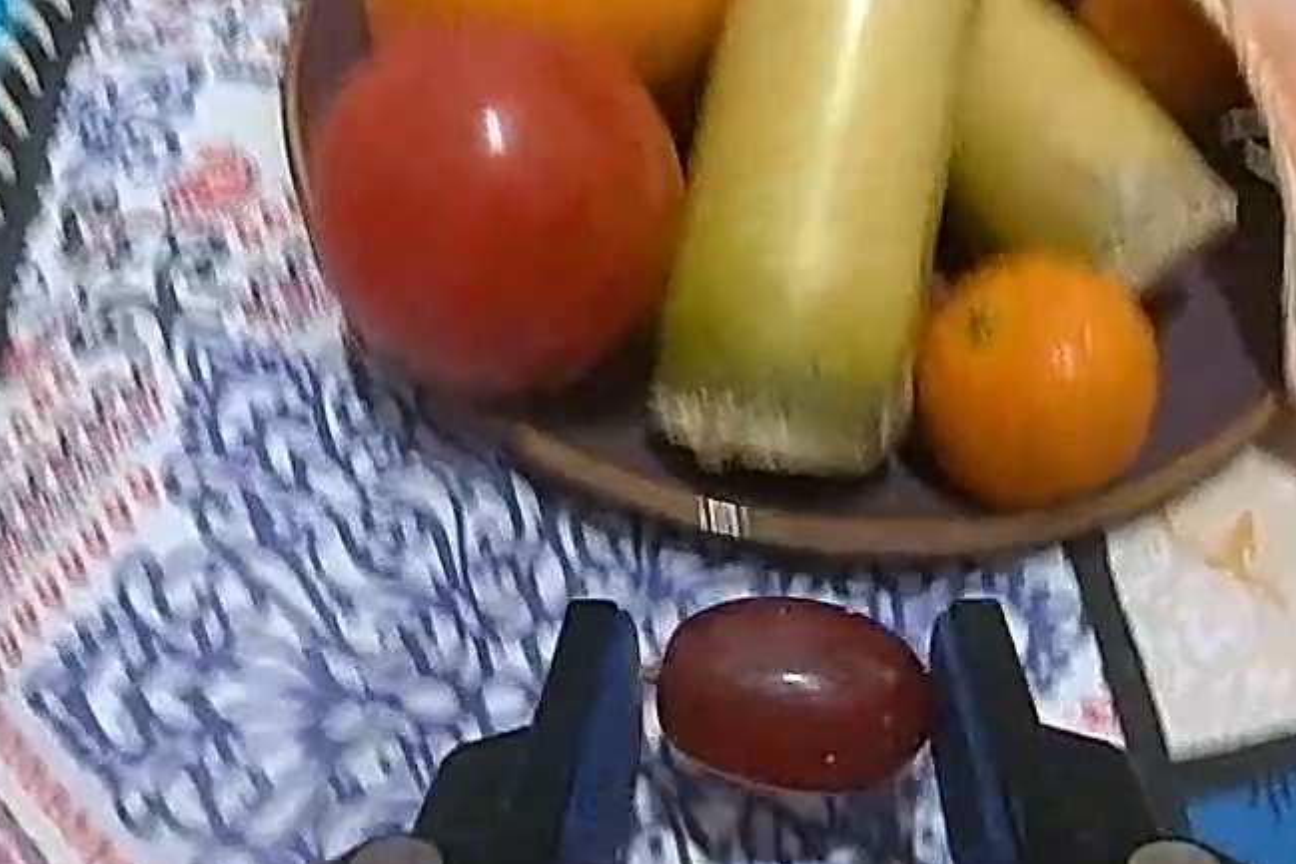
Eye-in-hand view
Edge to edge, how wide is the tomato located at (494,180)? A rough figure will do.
5 cm

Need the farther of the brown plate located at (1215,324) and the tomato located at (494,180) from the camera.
the brown plate

